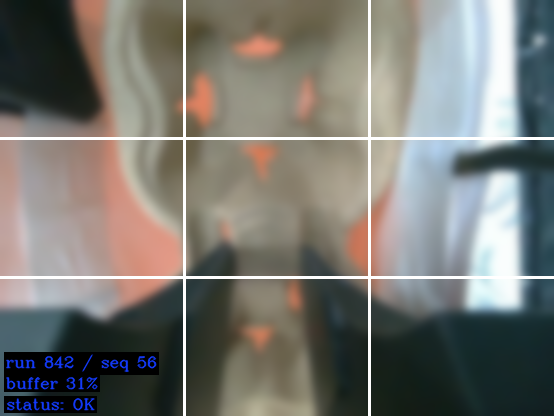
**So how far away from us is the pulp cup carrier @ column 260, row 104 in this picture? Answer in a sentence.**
The camera sees the pulp cup carrier @ column 260, row 104 at a depth of 0.154 m.

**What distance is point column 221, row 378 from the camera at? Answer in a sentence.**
Seen from the camera, point column 221, row 378 lies at a depth of 0.110 m.

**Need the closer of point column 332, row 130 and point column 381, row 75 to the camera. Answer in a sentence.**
Of point column 332, row 130 and point column 381, row 75, the shallower in depth is point column 381, row 75.

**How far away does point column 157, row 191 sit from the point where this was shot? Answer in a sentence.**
Seen from the camera, point column 157, row 191 lies at a depth of 0.125 m.

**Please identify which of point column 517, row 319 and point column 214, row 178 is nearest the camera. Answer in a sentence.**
Of point column 517, row 319 and point column 214, row 178, the one in front from the camera's view is point column 517, row 319.

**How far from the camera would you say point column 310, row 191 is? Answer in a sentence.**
Point column 310, row 191 has a depth from the camera of 0.147 m.

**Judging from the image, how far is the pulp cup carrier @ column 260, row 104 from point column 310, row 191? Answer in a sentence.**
In the real scene, the pulp cup carrier @ column 260, row 104 and point column 310, row 191 are separated by 0.046 m, point to point.

